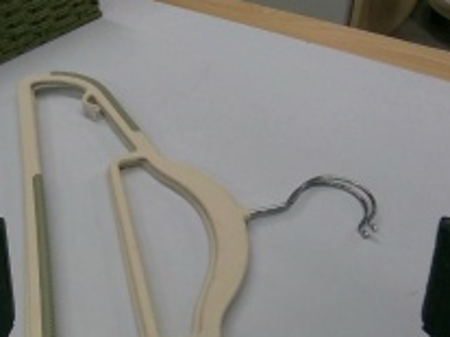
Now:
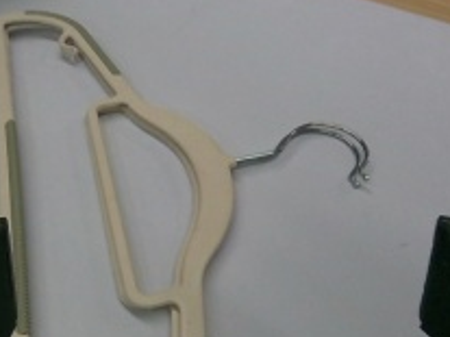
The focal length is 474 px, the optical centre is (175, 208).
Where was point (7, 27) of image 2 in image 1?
[34, 86]
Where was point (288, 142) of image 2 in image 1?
[298, 194]
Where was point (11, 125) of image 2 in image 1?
[38, 178]
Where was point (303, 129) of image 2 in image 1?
[313, 182]
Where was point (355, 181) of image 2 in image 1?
[364, 231]
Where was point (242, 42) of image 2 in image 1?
[253, 100]
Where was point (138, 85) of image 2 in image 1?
[156, 141]
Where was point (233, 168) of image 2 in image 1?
[248, 219]
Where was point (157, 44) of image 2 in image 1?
[174, 102]
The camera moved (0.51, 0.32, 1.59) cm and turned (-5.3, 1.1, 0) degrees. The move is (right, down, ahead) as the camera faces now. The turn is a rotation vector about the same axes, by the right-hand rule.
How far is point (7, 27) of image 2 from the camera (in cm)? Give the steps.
In image 1: (34, 86)
Lens distortion: small
Without the rotation = (34, 86) rotated by (5.3, -1.1, 0) degrees = (20, 37)
Disparity in x = 20 − 7 = 13 px
Pixels from centre = 20 − 175 = -155 px
Depth = (focal length × move right − pixels from centre × move ahead) ÷ disparity = (474 × 0.51 − (-155) × 1.59) ÷ 13 = (241.74 − (-246.45)) ÷ 13 = 488.19 ÷ 13 = 37.6 cm
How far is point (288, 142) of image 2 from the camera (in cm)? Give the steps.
In image 1: (298, 194)
Lens distortion: small
Without the rotation = (298, 194) rotated by (5.3, -1.1, 0) degrees = (289, 150)
Disparity in y = 150 − 142 = 8 px, too small to triangulate
Depth by eye ≈ 28.6 cm
